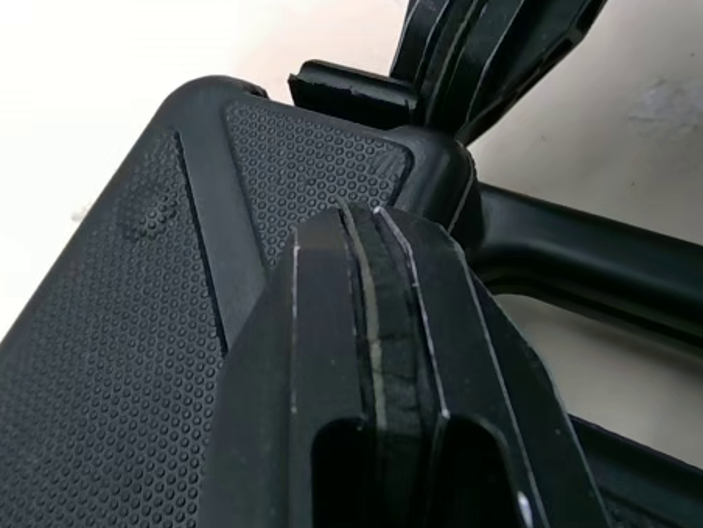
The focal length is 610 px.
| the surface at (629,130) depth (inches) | 6 |
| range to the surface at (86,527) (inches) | 3 |
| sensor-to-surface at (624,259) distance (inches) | 4 |
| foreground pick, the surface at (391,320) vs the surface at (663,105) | surface at (391,320) |
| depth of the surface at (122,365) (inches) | 4 |
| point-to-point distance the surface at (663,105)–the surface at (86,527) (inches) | 6 |
